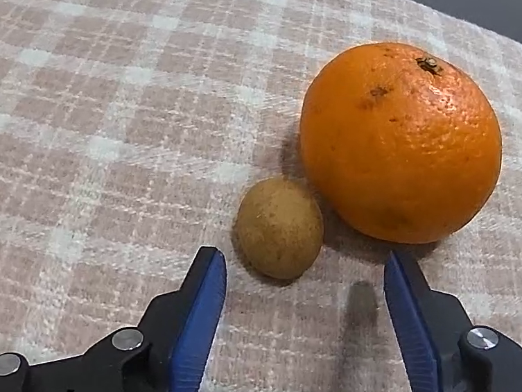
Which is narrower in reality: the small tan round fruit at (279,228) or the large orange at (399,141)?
the small tan round fruit
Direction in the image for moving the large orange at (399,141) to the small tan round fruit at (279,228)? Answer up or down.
down
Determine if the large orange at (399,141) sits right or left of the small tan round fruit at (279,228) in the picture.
right
